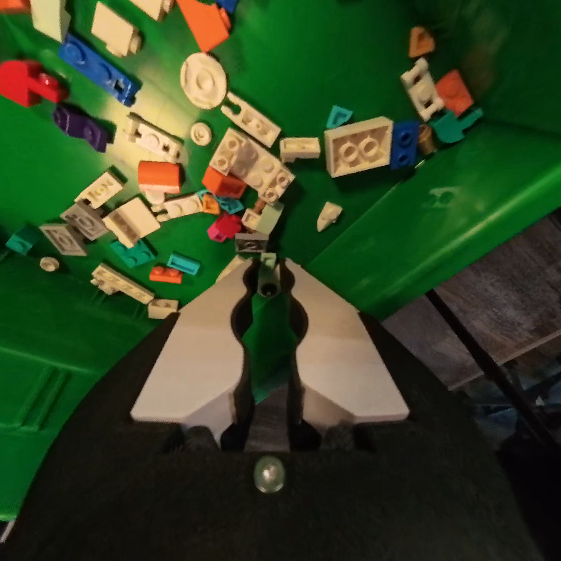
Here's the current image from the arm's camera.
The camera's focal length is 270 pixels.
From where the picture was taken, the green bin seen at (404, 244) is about 0.117 m away.
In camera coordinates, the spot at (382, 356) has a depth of 0.079 m.
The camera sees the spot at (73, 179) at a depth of 0.115 m.
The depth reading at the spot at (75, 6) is 0.084 m.
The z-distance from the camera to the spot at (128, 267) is 0.147 m.
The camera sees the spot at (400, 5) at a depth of 0.094 m.
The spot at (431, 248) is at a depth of 0.107 m.
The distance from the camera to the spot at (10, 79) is 0.086 m.
